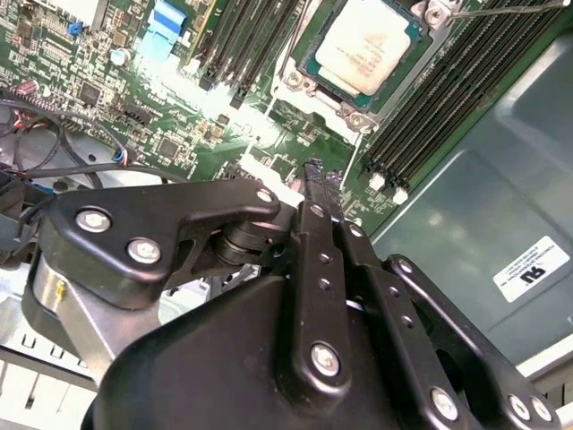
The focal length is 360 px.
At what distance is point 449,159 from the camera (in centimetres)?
23.7

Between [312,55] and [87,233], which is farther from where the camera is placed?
[312,55]

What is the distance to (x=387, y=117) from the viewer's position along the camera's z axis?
0.228 m

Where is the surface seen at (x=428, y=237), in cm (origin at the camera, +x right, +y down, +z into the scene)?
(8.9, 1.5, 22.0)

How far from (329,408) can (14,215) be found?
8.15 inches

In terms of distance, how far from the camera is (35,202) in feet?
0.677

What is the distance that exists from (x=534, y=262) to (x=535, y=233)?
1.4 centimetres

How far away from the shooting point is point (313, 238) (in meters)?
0.101

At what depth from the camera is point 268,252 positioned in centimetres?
11.3

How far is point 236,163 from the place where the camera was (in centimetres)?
25.0

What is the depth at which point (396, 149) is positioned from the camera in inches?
9.30

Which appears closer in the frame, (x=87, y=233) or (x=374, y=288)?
(x=87, y=233)

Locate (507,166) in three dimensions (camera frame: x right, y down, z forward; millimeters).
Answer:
(121, -26, 191)

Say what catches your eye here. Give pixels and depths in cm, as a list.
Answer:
- cpu (367, 45): 19.9 cm

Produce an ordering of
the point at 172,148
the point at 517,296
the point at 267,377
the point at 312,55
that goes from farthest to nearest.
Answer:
the point at 172,148 > the point at 312,55 > the point at 517,296 > the point at 267,377

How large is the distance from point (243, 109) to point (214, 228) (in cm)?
14.7

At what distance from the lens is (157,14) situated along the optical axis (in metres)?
0.197

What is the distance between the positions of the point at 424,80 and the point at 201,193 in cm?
17.5
